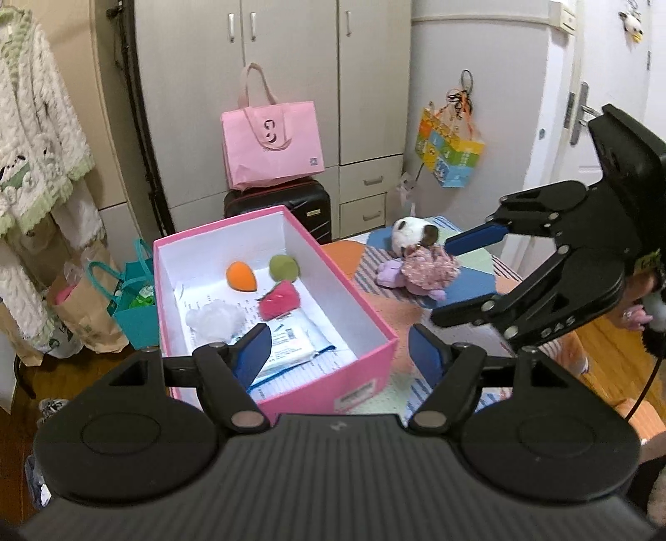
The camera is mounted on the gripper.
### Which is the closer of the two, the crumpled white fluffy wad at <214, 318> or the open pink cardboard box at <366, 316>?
The open pink cardboard box.

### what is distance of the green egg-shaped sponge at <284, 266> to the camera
46.6 cm.

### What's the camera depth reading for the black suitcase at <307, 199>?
101.1 cm.

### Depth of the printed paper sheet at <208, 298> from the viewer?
44.7 cm.

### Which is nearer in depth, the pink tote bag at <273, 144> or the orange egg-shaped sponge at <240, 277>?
The orange egg-shaped sponge.

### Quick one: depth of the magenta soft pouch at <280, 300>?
40.4 cm.

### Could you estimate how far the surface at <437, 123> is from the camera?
98.9 cm.

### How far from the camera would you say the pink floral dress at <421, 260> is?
42.3 cm.

